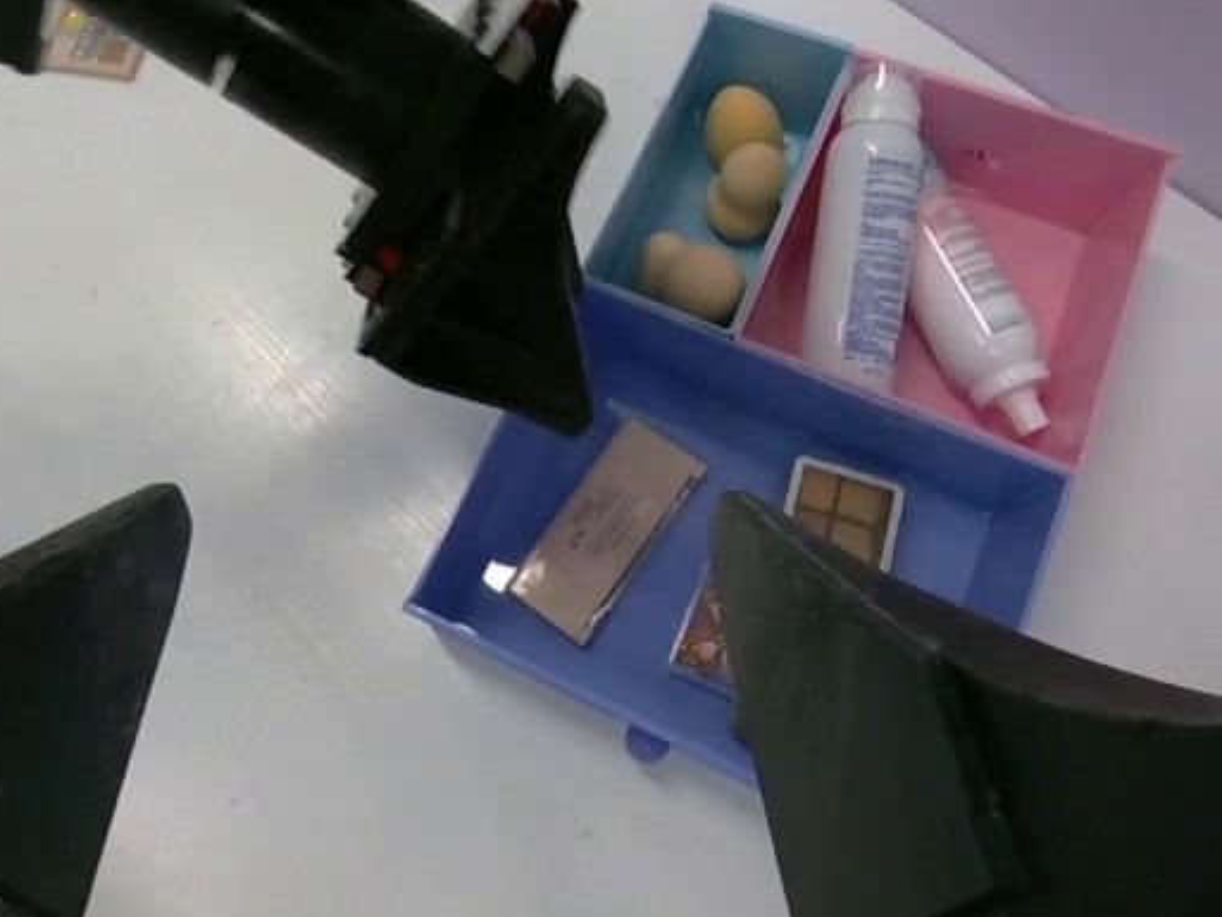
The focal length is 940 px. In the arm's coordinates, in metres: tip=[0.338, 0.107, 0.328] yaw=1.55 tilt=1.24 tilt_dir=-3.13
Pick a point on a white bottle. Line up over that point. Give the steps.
White bottle: at (870, 201)
Spot straight below the gripper: (516, 656)
Error right in the picture ≈ 0.162 m
Error up in the picture ≈ 0.197 m
Picture right, in the arm's axes = (cos(yaw), sin(yaw)) = (cos(1.55), sin(1.55)) = (0.021, 1.000)
Picture up, in the arm's axes = (-sin(yaw), cos(yaw)) = (-1.000, 0.021)
Move = error right × picture right + error up × picture up = 0.162 × (0.021, 1.000) + 0.197 × (-1.000, 0.021) = (-0.194, 0.166) m
Goal = tip + move = (0.338, 0.107) + (-0.194, 0.166) = (0.144, 0.273) m
Length of the move = √((-0.194)² + 0.166²) = 0.255 m
Lined up already (within 0.02 m)? 0.255 ≥ 0.02, so no
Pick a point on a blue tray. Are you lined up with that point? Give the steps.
Blue tray: at (727, 398)
Spot straight below the gripper: (516, 656)
Error right in the picture ≈ 0.102 m
Error up in the picture ≈ 0.128 m
Picture right, in the arm's axes = (cos(yaw), sin(yaw)) = (cos(1.55), sin(1.55)) = (0.021, 1.000)
Picture up, in the arm's axes = (-sin(yaw), cos(yaw)) = (-1.000, 0.021)
Move = error right × picture right + error up × picture up = 0.102 × (0.021, 1.000) + 0.128 × (-1.000, 0.021) = (-0.126, 0.105) m
Goal = tip + move = (0.338, 0.107) + (-0.126, 0.105) = (0.212, 0.212) m
Length of the move = √((-0.126)² + 0.105²) = 0.164 m
Lined up (within 0.02 m)? 0.164 ≥ 0.02, so no
